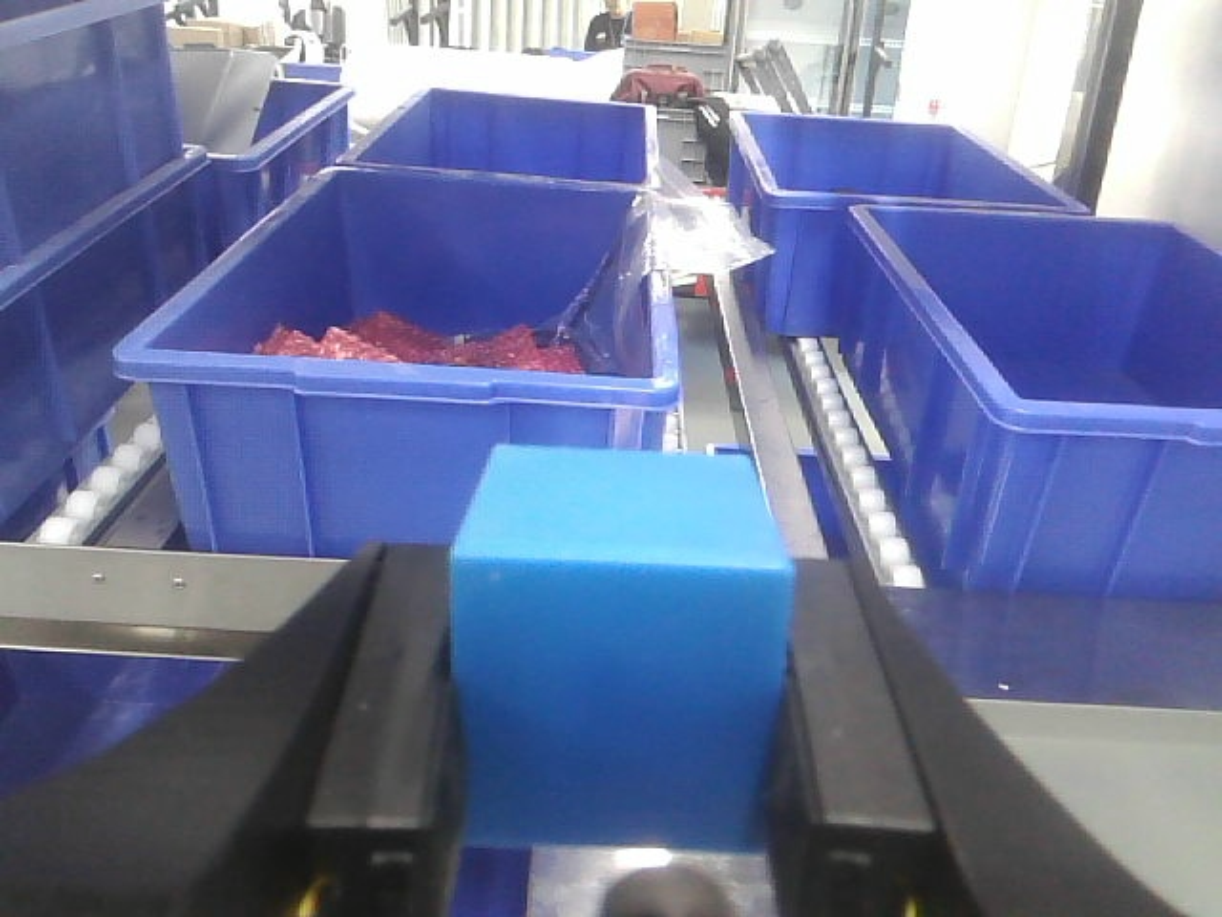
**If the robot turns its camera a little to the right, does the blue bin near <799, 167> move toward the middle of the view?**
yes

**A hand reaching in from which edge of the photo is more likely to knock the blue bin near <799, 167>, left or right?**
right

